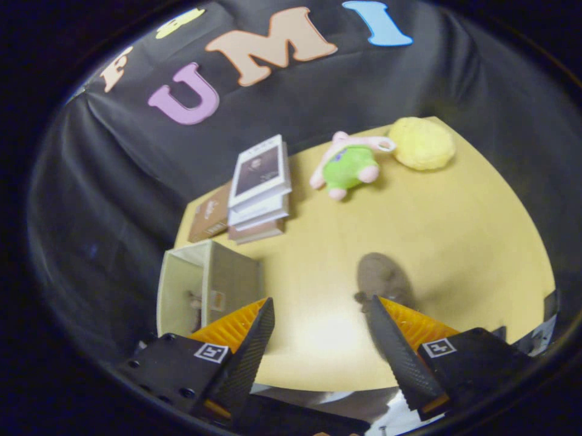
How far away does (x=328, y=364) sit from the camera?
0.853 ft

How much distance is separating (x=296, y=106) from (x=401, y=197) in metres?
0.57

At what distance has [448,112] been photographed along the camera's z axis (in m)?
0.52

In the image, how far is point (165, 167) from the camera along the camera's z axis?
0.88 m

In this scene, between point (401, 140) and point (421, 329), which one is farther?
point (401, 140)

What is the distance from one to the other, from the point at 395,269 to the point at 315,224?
243 mm

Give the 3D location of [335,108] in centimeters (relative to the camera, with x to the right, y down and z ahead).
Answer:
(15.3, -49.4, 65.4)

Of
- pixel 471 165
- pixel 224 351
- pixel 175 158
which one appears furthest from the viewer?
pixel 175 158

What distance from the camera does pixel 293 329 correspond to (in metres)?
0.34

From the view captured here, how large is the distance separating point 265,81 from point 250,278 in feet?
2.48

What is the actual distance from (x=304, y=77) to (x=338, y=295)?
0.79m

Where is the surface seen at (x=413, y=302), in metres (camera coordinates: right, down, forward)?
(0.206, 0.169, 0.267)

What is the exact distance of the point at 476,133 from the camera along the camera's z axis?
0.55 m

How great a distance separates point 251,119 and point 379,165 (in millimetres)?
559

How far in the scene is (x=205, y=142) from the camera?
80.3 cm

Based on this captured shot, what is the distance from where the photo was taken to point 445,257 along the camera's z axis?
0.28m

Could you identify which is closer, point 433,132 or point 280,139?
point 433,132

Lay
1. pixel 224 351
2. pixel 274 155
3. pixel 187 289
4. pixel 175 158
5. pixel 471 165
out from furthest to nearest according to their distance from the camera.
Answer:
pixel 175 158
pixel 274 155
pixel 187 289
pixel 471 165
pixel 224 351

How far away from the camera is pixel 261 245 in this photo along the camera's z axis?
1.724 feet

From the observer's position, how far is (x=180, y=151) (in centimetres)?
82.2

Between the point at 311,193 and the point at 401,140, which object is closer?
the point at 401,140

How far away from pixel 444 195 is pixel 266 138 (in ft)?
2.37

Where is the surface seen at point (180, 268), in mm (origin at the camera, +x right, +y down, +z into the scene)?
(-309, 151, 468)
